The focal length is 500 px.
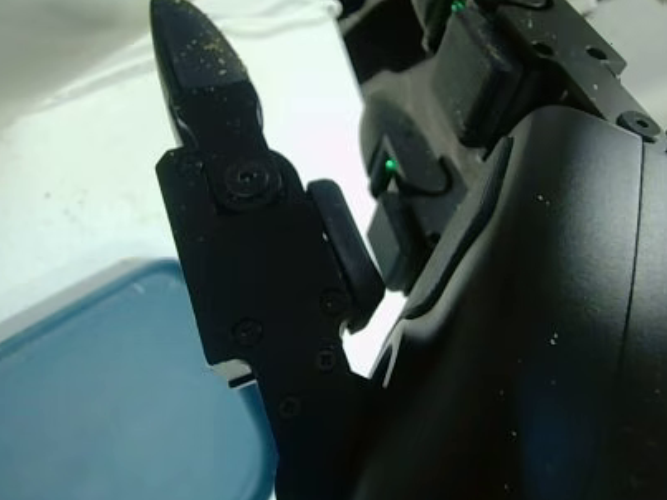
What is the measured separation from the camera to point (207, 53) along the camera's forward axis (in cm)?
9.6

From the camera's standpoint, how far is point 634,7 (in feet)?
9.230

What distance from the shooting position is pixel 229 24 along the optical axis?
37.6 centimetres

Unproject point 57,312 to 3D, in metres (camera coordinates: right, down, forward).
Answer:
(-0.128, 0.028, 0.247)

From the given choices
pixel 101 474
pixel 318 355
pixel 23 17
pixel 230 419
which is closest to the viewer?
pixel 318 355

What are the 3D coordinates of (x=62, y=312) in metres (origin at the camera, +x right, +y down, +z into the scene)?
(-0.127, 0.029, 0.248)

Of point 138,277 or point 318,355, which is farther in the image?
point 138,277

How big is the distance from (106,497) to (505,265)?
252mm

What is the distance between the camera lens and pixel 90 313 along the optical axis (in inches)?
10.13

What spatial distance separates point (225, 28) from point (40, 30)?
27.9cm

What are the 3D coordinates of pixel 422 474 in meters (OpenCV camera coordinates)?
(0.010, 0.026, 0.058)

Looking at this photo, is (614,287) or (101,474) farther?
(101,474)

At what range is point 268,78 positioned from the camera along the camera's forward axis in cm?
40.4

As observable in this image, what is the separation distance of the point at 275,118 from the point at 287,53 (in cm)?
7.0

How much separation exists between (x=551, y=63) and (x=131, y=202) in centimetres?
25.5

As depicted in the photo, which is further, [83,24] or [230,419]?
[230,419]

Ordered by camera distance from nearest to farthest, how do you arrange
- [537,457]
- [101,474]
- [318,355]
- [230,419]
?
[537,457] < [318,355] < [101,474] < [230,419]

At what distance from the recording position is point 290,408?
7.3 cm

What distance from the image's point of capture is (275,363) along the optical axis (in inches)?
2.97

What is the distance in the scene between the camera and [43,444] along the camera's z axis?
23.2 centimetres

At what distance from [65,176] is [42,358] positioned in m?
0.089

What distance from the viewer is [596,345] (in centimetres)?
5.9

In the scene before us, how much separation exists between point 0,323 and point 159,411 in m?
0.089
